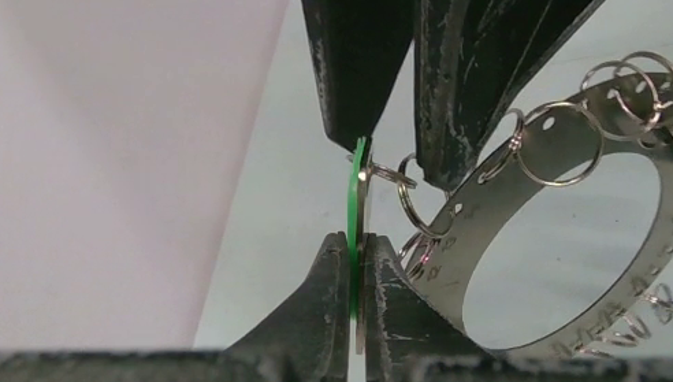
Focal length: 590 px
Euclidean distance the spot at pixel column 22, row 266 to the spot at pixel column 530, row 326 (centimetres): 51.2
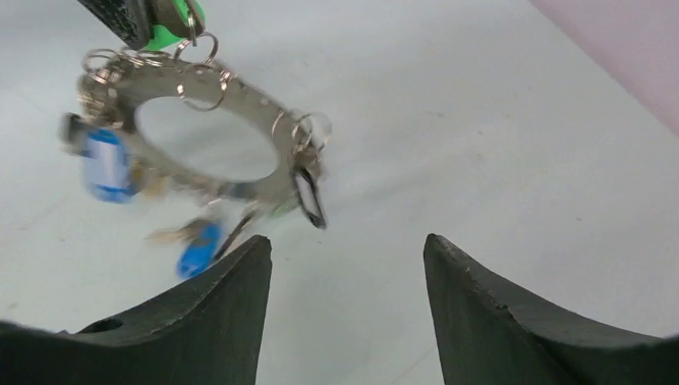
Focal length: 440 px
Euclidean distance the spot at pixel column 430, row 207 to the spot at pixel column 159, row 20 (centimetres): 29.0
